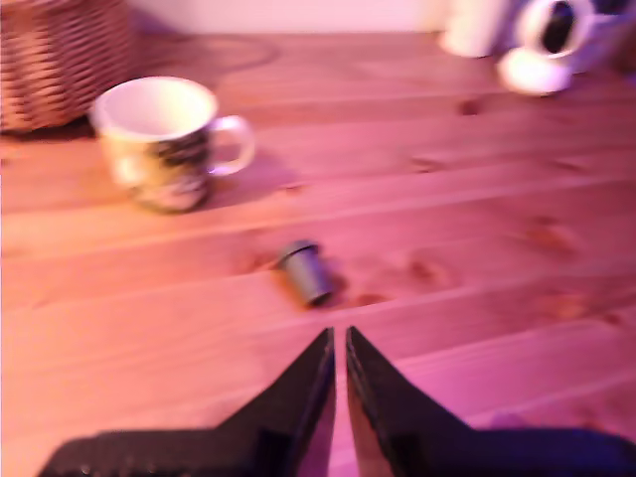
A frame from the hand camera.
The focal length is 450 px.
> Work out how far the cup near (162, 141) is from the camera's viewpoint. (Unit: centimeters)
30.5 cm
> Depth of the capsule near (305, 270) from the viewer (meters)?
0.308 m
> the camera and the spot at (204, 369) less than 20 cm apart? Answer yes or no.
No
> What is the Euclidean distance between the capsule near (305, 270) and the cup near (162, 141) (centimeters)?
13.0 cm
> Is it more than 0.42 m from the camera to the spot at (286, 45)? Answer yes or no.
Yes
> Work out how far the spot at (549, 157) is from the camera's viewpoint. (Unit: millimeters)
490 mm
